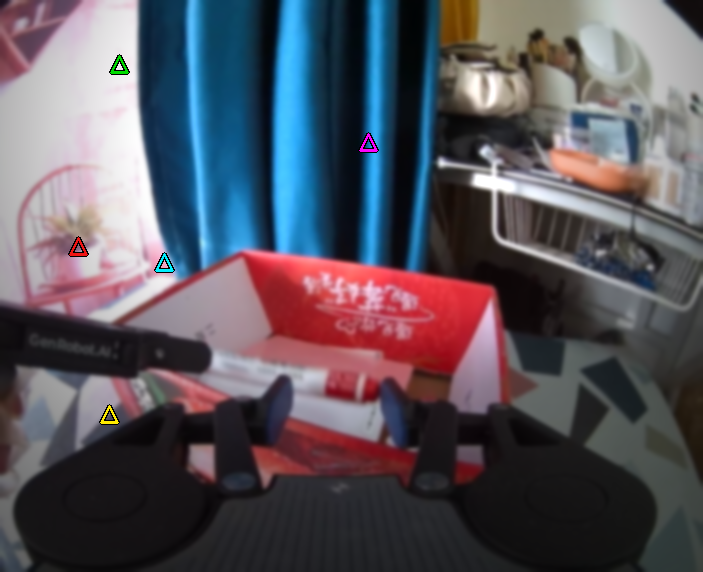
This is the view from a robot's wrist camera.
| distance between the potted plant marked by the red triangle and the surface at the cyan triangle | 11.4 inches |
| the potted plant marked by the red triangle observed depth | 28.1 inches |
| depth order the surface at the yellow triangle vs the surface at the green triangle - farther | the surface at the green triangle |
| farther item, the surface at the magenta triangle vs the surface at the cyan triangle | the surface at the cyan triangle |
